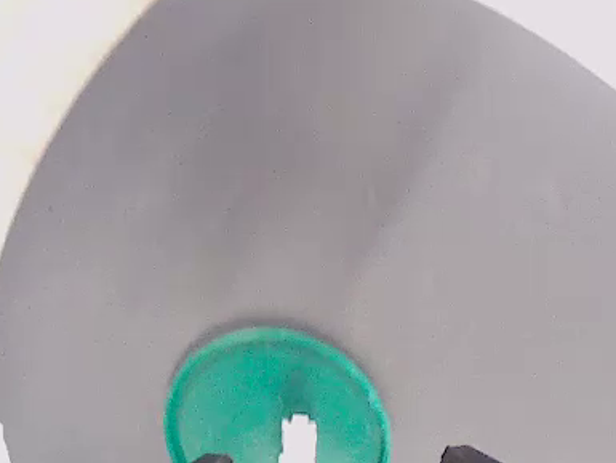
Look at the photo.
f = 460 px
**In the actual world, the green disc seen at column 276, row 433 is how far from point column 200, row 279 (centimetres)?**
7 cm or so.

**Compute the depth of the green disc seen at column 276, row 433 in camera coordinates. Use centimetres.**
Estimated at 15 cm.

**Depth to point column 344, row 385, please. Use centimetres.**
The camera is 16 cm from point column 344, row 385.

**Depth of point column 444, row 173 from the viewer (centimetres)?**
18 cm from the camera.

**Camera-to-point column 292, row 322 range (centimetres)?**
Approximately 17 cm.

**What's the range from the camera to point column 608, row 255 (centimetres)?**
About 17 cm from the camera.

**What's the distance from my viewpoint to point column 229, row 169 (centimetres)?**
Looks like 18 cm.

**distance from camera to point column 271, row 293 (centimetres)?**
Around 17 cm.

